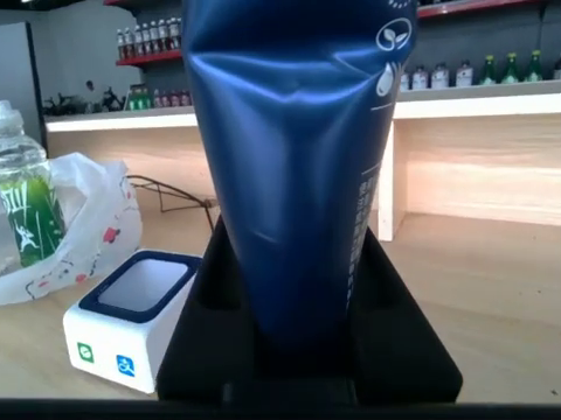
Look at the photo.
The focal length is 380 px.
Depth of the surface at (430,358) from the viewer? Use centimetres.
7.0
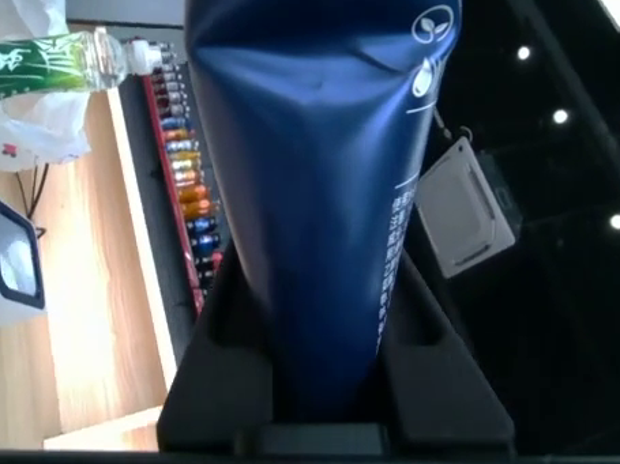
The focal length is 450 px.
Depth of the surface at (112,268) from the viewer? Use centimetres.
75.3
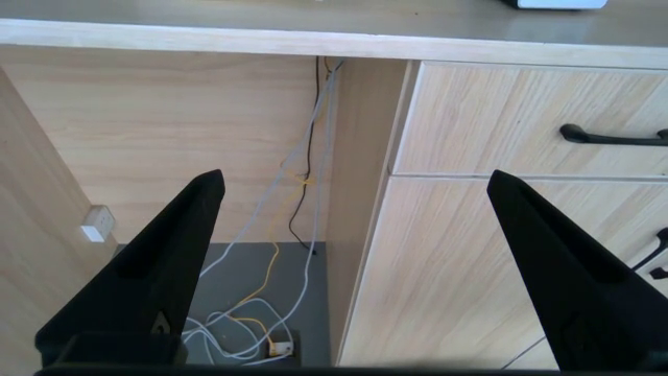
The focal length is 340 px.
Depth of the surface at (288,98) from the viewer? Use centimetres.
82.3
